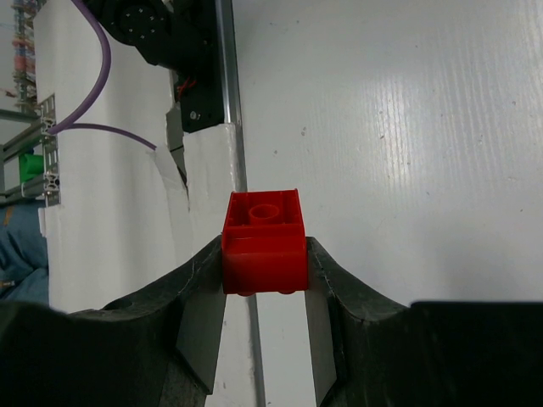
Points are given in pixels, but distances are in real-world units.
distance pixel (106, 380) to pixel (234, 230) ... 3 inches
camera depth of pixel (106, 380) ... 2 inches
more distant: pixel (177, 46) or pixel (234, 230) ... Pixel (177, 46)
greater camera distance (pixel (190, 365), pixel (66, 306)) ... Pixel (66, 306)
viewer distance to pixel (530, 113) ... 9 inches
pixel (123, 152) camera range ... 22 inches
